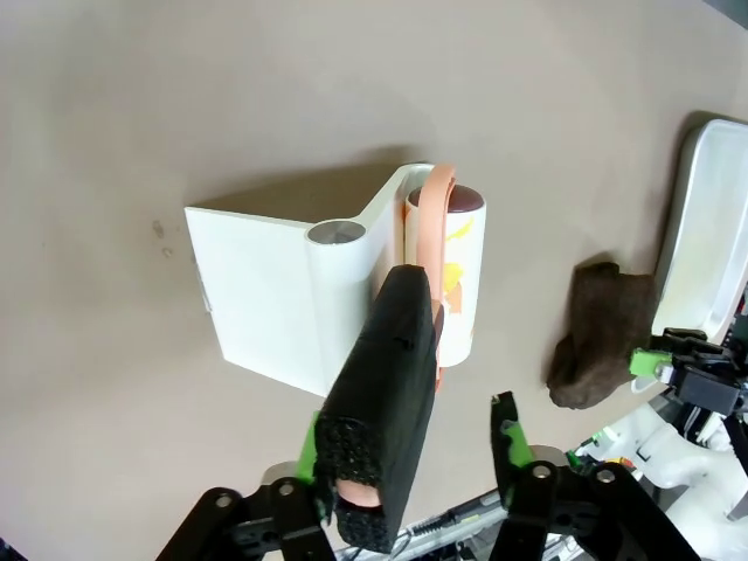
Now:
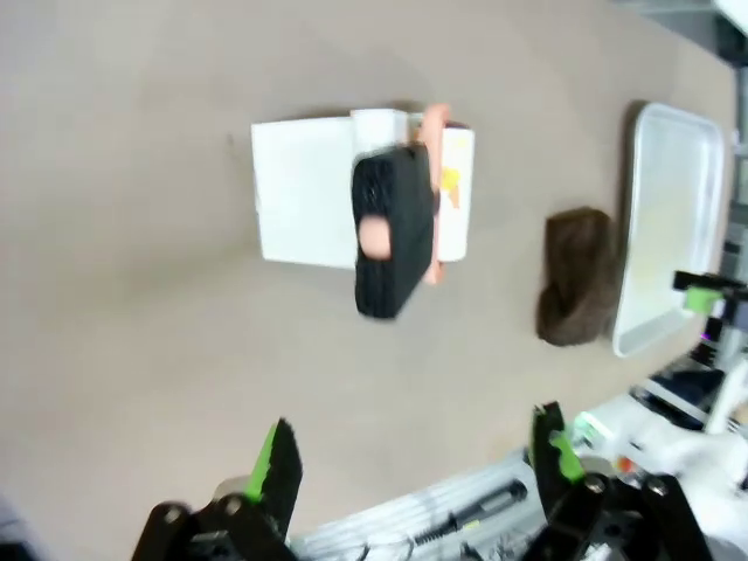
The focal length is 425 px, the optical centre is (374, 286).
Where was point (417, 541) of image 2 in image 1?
[415, 532]
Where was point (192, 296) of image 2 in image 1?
[148, 396]
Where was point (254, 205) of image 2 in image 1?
[203, 300]
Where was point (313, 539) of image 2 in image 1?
hidden
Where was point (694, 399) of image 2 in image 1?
hidden
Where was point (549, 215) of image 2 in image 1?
[579, 261]
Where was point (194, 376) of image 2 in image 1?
[166, 462]
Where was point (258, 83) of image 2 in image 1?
[187, 147]
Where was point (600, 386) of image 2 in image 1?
[612, 412]
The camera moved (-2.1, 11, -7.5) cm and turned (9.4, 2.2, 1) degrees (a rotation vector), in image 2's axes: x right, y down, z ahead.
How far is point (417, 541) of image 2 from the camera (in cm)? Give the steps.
Same point in image 1: (415, 532)
Lens distortion: too large to triangulate
Estimated depth: about 75.9 cm
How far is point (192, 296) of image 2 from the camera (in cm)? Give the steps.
Same point in image 1: (148, 396)
Lens distortion: too large to triangulate
Estimated depth: about 30.8 cm
